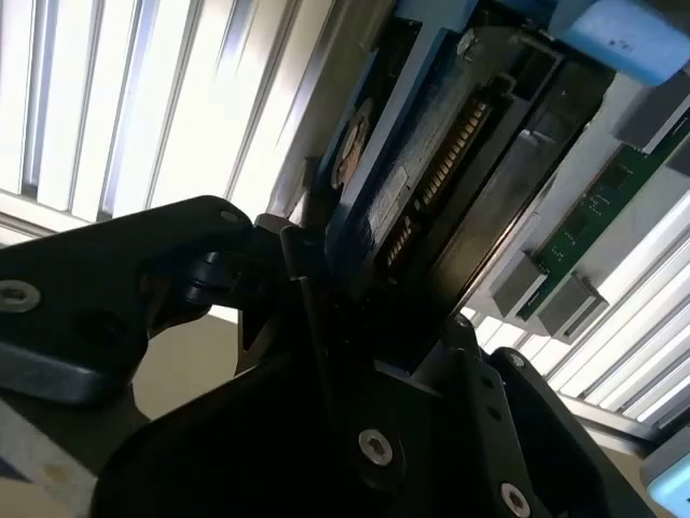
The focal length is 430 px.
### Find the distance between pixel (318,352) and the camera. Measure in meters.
It's 0.080 m away.

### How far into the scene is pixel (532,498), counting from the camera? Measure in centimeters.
The camera is 6.9 cm from pixel (532,498).

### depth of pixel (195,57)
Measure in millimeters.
Maybe 201 mm.

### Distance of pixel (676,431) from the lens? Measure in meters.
Close to 0.338 m.

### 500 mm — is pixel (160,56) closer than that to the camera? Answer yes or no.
yes

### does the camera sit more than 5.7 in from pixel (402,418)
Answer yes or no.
no

